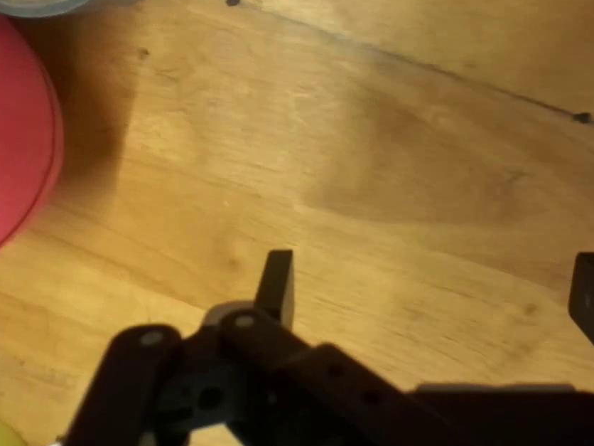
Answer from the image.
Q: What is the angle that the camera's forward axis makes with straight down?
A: 30 deg
